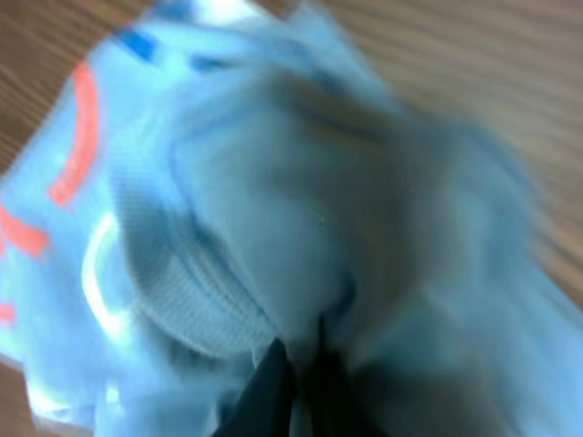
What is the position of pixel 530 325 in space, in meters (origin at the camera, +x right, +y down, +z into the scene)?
(0.087, 0.039, 0.140)

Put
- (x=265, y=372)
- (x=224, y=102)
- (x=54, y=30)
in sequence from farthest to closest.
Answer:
(x=54, y=30) → (x=224, y=102) → (x=265, y=372)

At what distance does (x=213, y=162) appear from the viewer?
13.5 centimetres

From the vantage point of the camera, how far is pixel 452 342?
141 millimetres

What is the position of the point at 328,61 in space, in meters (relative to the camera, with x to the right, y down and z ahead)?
(0.014, -0.058, 0.145)

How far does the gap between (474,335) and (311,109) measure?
0.332 feet

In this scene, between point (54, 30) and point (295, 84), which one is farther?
point (54, 30)

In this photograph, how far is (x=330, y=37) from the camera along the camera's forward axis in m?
0.146

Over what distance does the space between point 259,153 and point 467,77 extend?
79 mm

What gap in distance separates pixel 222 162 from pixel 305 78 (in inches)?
1.73

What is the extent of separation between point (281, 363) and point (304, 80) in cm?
10.3

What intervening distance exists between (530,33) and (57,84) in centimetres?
19.1

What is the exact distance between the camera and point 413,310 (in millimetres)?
139

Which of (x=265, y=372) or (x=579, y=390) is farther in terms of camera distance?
(x=579, y=390)

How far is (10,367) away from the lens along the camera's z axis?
0.663 feet

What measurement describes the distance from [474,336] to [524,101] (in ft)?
0.281

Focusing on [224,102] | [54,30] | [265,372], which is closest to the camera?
[265,372]

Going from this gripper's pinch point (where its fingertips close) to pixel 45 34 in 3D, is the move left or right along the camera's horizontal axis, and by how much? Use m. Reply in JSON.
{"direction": "left", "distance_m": 0.110}

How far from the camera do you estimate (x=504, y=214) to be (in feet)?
0.459

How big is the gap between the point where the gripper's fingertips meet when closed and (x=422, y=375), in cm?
6.9

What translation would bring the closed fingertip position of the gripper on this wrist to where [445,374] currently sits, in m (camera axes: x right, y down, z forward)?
(0.054, 0.022, 0.047)

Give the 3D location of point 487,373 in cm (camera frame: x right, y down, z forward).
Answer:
(7.2, 5.7, 14.2)

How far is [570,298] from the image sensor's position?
139mm

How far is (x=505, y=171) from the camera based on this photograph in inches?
5.45

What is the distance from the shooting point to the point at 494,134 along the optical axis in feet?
0.453

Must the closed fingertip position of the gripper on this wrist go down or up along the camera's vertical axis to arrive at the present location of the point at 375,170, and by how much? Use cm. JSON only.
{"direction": "up", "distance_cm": 5.2}

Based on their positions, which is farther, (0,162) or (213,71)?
(0,162)
